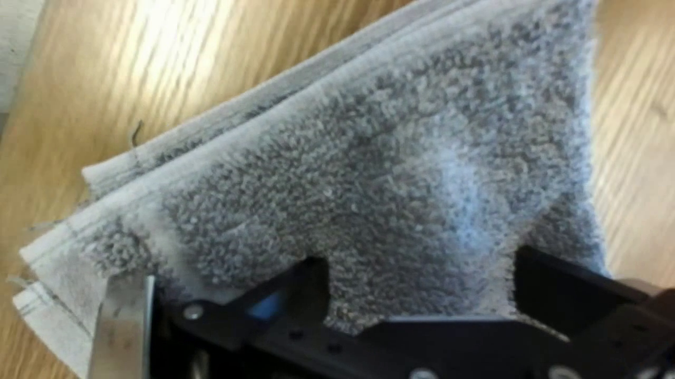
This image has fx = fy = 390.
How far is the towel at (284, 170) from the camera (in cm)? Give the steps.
Physical size ≈ 16.6 cm
Edges: (85, 179), (590, 157)
Size in the image = √((590 − 85)² + (179 − 157)²) = 505 px
Distance from the camera = focal length × physical size ÷ size in the image = 390 × 16.6 ÷ 505 = 12.8 cm
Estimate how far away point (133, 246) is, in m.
0.121
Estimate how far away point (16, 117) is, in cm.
11.9
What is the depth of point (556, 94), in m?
0.126
